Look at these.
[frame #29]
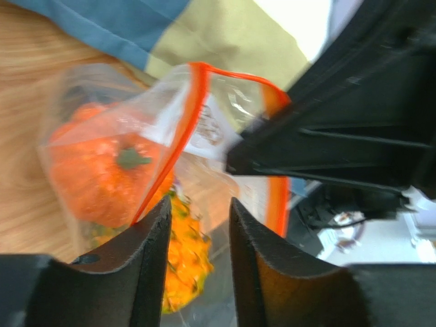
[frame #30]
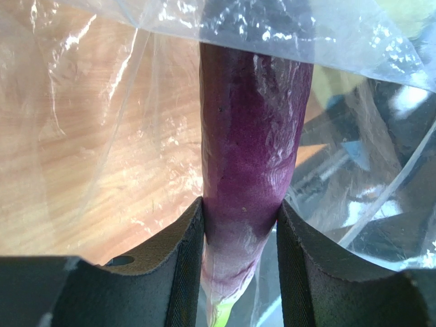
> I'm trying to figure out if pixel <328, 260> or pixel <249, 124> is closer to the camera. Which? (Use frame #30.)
Pixel <328, 260> sits closer.
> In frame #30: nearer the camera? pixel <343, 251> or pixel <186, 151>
Should be pixel <343, 251>.
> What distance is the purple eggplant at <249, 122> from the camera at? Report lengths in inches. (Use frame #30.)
Roughly 3.7 inches from the viewpoint.
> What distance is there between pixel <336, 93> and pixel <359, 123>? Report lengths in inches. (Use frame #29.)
0.8 inches
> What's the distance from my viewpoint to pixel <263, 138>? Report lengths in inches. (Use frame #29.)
It's about 5.0 inches away.
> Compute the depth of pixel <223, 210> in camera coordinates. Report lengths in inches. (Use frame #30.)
4.7 inches.
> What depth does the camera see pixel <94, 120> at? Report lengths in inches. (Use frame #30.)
8.4 inches.
